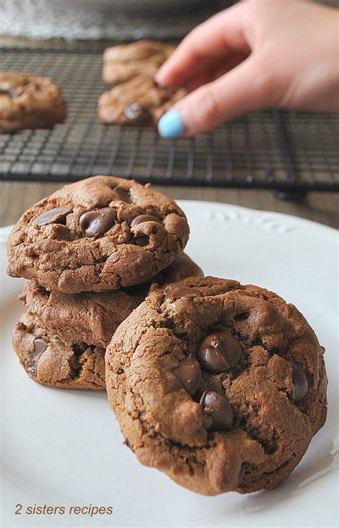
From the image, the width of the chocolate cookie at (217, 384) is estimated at 6.7 centimeters.
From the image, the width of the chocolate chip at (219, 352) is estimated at 1.4 centimeters.
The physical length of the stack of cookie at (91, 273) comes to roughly 7.6 centimeters.
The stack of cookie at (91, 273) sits 29.6 centimeters from the camera.
